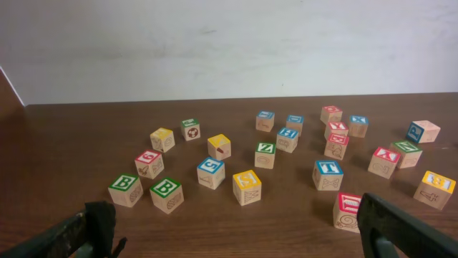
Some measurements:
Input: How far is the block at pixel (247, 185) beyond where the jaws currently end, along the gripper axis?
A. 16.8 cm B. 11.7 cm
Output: A
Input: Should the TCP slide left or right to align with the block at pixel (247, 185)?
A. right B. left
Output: A
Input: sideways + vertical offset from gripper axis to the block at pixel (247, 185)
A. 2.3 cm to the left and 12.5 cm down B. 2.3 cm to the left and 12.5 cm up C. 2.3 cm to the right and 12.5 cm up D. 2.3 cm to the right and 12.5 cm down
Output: D
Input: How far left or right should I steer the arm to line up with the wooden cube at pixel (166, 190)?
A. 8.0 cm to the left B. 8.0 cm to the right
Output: A
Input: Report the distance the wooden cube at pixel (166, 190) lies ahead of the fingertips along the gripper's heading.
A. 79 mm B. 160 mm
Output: B
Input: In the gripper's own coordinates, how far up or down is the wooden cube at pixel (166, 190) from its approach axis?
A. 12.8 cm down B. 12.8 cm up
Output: A
